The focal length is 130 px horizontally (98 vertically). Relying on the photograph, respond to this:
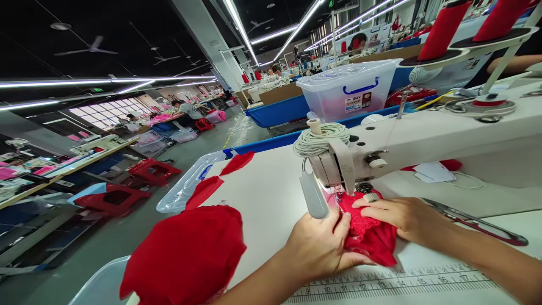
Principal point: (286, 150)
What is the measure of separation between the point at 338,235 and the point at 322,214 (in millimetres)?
103

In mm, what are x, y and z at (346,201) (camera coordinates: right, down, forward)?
(137, 152, 305)

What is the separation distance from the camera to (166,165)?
2.586 meters

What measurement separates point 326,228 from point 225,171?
45.8 cm

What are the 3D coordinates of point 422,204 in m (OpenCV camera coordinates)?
(0.210, 0.110, 0.208)

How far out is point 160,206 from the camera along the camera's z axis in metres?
0.686

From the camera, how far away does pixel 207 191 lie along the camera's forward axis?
1.572ft

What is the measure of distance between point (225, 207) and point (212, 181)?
20.7 cm

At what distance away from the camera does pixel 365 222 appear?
0.227 meters

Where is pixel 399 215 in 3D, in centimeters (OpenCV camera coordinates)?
(16.6, 12.5, 19.7)

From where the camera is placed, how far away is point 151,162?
7.336 feet

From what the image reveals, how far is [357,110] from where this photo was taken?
769 millimetres

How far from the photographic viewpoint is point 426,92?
146.9cm

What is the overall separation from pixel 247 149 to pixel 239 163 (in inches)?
7.62

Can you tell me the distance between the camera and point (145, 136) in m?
5.012

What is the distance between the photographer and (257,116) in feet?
5.164

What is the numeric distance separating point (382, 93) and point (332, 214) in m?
0.842
